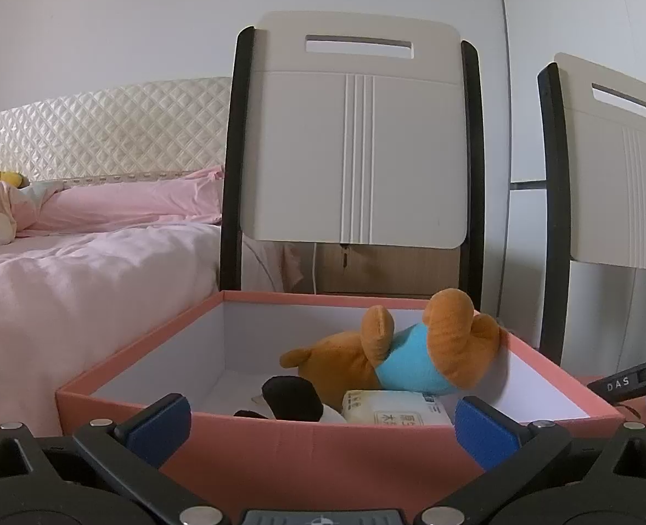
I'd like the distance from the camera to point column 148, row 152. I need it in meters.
1.220 meters.
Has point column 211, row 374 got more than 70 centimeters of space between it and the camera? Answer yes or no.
No.
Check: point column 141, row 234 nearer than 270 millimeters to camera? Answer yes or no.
No.
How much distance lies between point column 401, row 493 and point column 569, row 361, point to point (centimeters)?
101.4 centimeters.
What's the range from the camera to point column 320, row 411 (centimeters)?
24.6 centimeters.
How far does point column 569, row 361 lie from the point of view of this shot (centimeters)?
94.3 centimeters.
